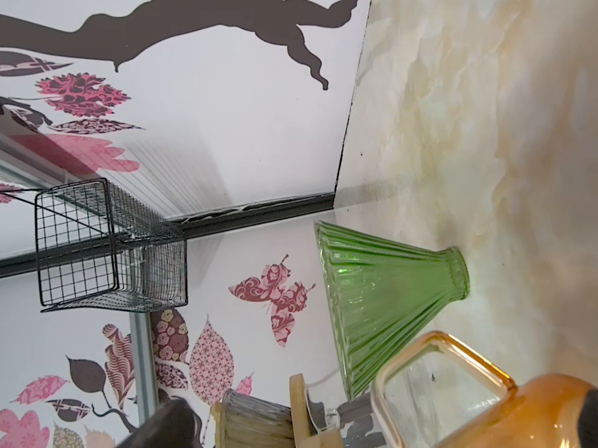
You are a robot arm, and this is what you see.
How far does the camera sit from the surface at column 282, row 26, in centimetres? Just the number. 41.2
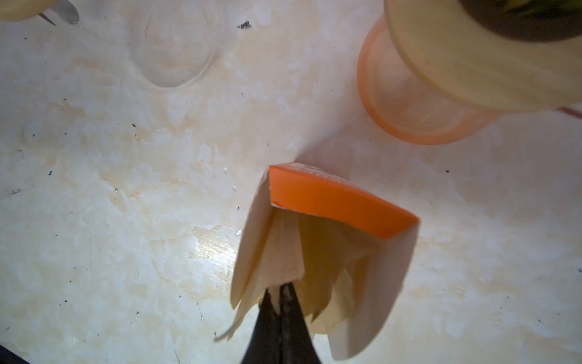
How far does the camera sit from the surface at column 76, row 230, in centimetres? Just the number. 22.8
